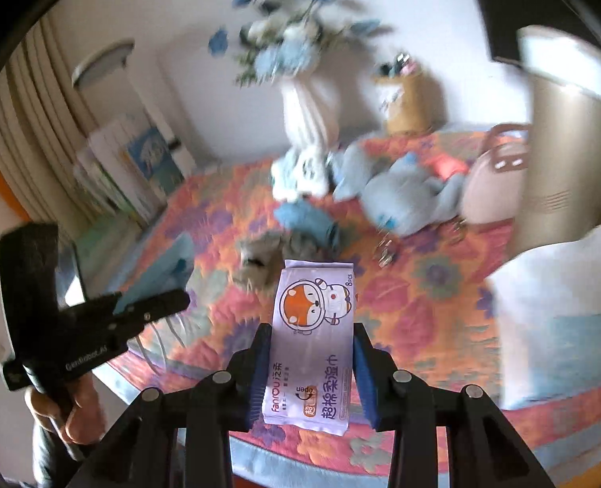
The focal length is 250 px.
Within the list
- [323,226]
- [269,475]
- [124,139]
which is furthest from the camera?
[124,139]

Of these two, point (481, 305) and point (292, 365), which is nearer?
point (292, 365)

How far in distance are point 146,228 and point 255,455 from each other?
59.3cm

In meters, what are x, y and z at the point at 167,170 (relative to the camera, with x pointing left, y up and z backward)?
(0.370, 0.215, -0.596)

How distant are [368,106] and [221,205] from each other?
35.3 cm

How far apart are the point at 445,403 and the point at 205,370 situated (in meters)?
0.208

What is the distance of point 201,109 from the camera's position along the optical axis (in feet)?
1.689

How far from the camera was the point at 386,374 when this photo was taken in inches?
2.75

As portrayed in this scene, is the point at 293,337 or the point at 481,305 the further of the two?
the point at 481,305

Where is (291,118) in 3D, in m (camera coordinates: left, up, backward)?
(0.016, 0.214, -0.379)

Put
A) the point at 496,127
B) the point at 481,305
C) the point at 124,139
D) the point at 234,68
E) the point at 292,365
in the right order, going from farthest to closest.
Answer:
the point at 124,139, the point at 234,68, the point at 496,127, the point at 481,305, the point at 292,365

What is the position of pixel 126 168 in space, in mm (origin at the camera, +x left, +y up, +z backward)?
(438, 202, -488)

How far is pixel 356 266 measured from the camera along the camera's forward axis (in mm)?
225

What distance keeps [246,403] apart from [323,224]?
20.1cm

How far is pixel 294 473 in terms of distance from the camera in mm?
111

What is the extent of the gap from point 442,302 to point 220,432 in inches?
7.09

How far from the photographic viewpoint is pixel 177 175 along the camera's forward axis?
62.8 centimetres

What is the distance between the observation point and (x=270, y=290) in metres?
0.240

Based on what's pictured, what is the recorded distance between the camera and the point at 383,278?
0.205 meters

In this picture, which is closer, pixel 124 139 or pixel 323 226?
pixel 323 226

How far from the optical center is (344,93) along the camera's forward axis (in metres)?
0.427

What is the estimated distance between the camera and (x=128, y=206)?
1.710 ft
